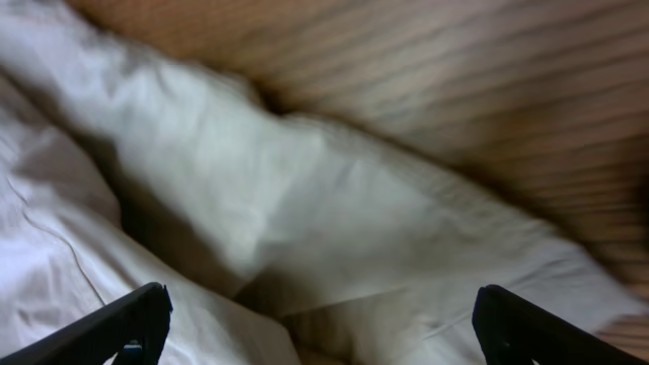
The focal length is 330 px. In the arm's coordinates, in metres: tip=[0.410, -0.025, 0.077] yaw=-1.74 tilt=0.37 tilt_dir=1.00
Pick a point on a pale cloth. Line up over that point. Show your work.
Pale cloth: pixel (350, 238)
Going straight down, the gripper lands at: (377, 206)
Error right in the picture ≈ -0.015 m
Error up in the picture ≈ -0.022 m
Picture right, in the arm's axes = (cos(yaw), sin(yaw)) = (cos(-1.74), sin(-1.74)) = (-0.168, -0.986)
Picture up, in the arm's axes = (-sin(yaw), cos(yaw)) = (0.986, -0.168)
Move = error right × picture right + error up × picture up = -0.015 × (-0.168, -0.986) + (-0.022) × (0.986, -0.168) = (-0.019, 0.018) m
Goal = tip + move = (0.410, -0.025) + (-0.019, 0.018) = (0.391, -0.007) m
Length of the move = √((-0.019)² + 0.018²) = 0.026 m
Lined up already (within 0.02 m)? 0.026 ≥ 0.02, so no
